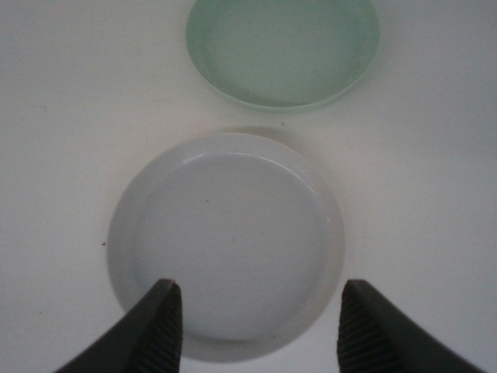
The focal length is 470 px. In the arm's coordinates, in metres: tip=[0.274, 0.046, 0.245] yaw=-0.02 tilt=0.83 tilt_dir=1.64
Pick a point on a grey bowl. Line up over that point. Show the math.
Grey bowl: pixel (225, 244)
Spot straight below the gripper: below the image
Offset right in the image ≈ -0.040 m
Offset up in the image ≈ 0.105 m
Image right, in the arm's axes = (cos(yaw), sin(yaw)) = (cos(-0.02), sin(-0.02)) = (1.000, -0.020)
Image up, in the arm's axes = (-sin(yaw), cos(yaw)) = (0.020, 1.000)
Move = offset right × image right + offset up × image up = -0.040 × (1.000, -0.020) + 0.105 × (0.020, 1.000) = (-0.038, 0.106) m
New position = tip + move = (0.274, 0.046) + (-0.038, 0.106) = (0.236, 0.152) m
Length of the move = √((-0.038)² + 0.106²) = 0.113 m
Lined up before the move (within 0.02 m)? 0.113 ≥ 0.02, so no
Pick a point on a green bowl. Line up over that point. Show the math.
Green bowl: pixel (283, 47)
Spot straight below the gripper: below the image
Offset right in the image ≈ 0.014 m
Offset up in the image ≈ 0.302 m
Image right, in the arm's axes = (cos(yaw), sin(yaw)) = (cos(-0.02), sin(-0.02)) = (1.000, -0.020)
Image up, in the arm's axes = (-sin(yaw), cos(yaw)) = (0.020, 1.000)
Move = offset right × image right + offset up × image up = 0.014 × (1.000, -0.020) + 0.302 × (0.020, 1.000) = (0.020, 0.302) m
New position = tip + move = (0.274, 0.046) + (0.020, 0.302) = (0.294, 0.348) m
Length of the move = √(0.020² + 0.302²) = 0.303 m
Lined up before the move (within 0.02 m)? 0.303 ≥ 0.02, so no
